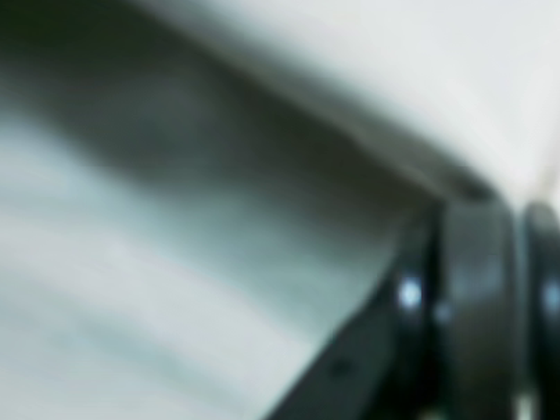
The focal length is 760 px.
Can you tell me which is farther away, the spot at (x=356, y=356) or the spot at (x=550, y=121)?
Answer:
The spot at (x=550, y=121), it's more distant.
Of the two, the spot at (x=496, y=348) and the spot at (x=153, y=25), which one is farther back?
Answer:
The spot at (x=153, y=25), it's more distant.
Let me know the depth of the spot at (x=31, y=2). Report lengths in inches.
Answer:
7.0 in from the camera.
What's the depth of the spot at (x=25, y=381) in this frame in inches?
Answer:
Estimated at 7.5 in.
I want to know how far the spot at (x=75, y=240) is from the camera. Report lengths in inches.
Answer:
It's roughly 7.4 in from the lens.
